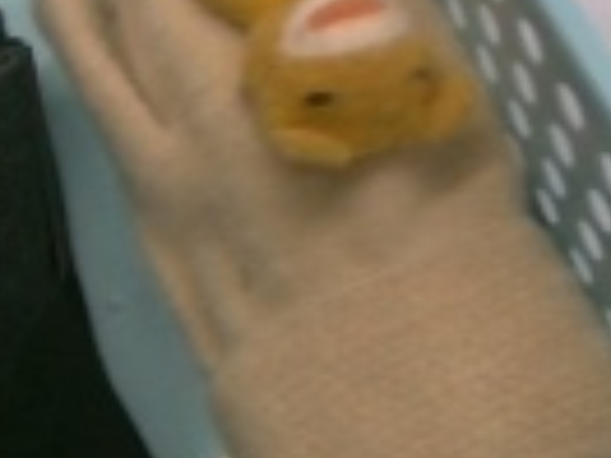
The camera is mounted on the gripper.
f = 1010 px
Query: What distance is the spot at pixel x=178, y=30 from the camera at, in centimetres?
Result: 22.1 cm
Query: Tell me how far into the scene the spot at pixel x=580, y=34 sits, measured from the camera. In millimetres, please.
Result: 161 mm
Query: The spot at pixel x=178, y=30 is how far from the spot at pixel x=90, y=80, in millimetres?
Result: 24 mm
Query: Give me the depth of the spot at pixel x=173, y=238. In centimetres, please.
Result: 21.9 cm
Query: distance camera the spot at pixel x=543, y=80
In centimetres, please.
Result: 18.0 cm
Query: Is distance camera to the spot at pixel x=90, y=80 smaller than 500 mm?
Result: Yes
